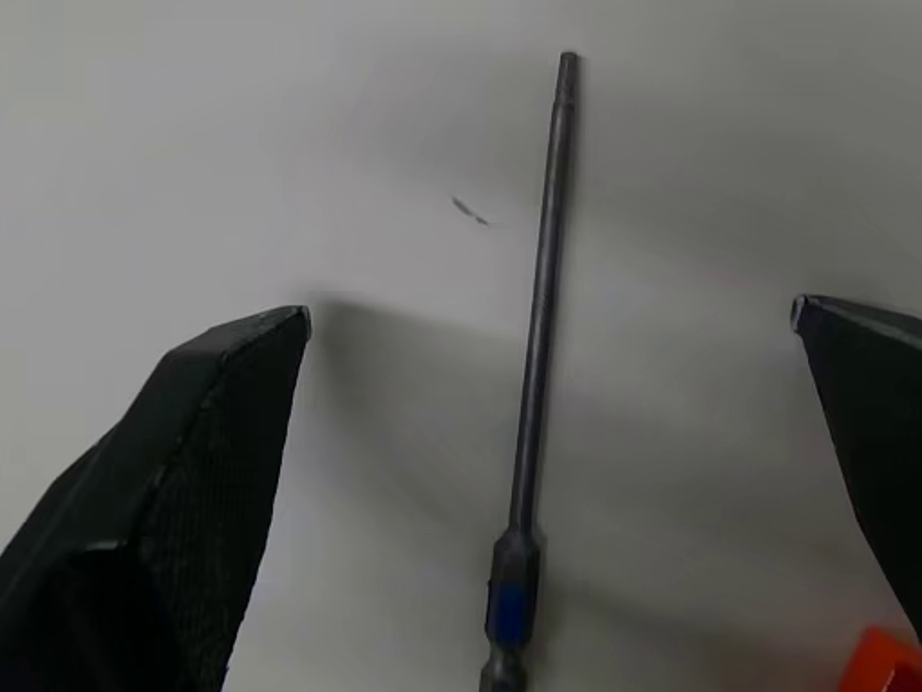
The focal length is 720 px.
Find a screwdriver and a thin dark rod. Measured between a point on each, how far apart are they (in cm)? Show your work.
Screwdriver: at (516, 570), depth ≈ 10.6 cm
Thin dark rod: at (555, 185), depth ≈ 11.1 cm
Gap across the image ≈ 5.8 cm
Depth gap = 11.1 - 10.6 = 0.5 cm
Total distance = √(gap across the image² + depth gap²) = √(5.8² + 0.5²) = 5.8 cm
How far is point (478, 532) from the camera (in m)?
0.109
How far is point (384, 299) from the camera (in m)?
0.113
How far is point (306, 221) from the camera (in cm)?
11.5
